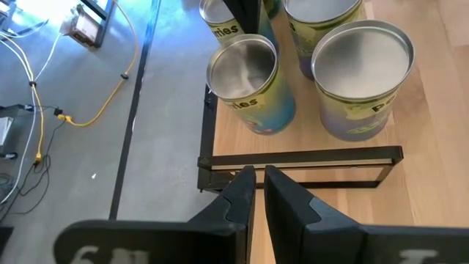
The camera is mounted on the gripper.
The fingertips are 30 centimeters off the work surface.
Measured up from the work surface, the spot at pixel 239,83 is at 24 centimeters.
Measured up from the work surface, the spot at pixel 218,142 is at 15 centimeters.
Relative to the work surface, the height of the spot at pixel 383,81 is 24 centimeters.
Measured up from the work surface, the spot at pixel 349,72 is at 24 centimeters.
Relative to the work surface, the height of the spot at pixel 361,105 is 23 centimeters.
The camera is 41 centimeters above the work surface.
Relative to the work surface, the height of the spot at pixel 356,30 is 24 centimeters.
